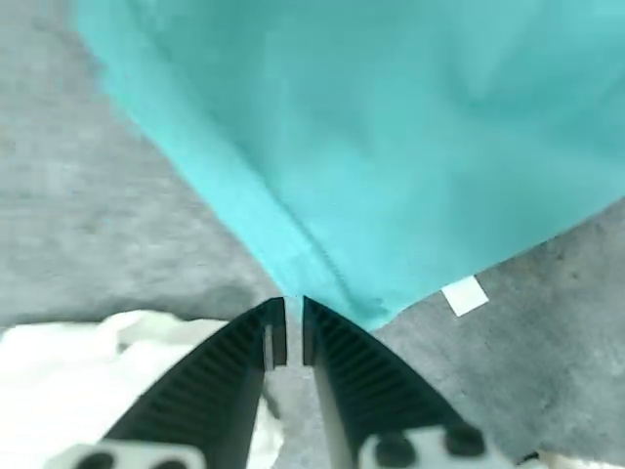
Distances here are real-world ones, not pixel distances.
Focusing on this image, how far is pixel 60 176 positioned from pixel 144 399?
4.17 inches

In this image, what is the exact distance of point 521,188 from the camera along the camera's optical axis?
16.9 cm

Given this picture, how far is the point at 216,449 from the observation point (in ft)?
0.260

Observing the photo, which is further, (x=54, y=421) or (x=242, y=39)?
(x=54, y=421)

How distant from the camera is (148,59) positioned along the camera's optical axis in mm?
142

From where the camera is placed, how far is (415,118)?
157 mm

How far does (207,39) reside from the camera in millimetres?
141

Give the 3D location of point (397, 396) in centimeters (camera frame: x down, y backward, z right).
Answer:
(3.3, -9.0, 1.8)

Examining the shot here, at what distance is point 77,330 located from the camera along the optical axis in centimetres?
18.3

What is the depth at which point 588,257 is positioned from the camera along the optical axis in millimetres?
194

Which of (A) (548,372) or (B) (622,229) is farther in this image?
(A) (548,372)

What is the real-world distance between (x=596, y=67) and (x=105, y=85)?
0.167 meters

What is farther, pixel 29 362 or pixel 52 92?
pixel 29 362

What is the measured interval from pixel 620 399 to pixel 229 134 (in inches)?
9.49

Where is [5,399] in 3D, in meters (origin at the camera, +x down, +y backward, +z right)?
(0.068, -0.182, -0.127)

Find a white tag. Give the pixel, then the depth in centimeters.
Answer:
(465,296), 19.9 centimeters

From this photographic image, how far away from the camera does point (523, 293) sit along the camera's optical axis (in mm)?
200

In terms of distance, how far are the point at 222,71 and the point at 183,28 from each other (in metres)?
0.017
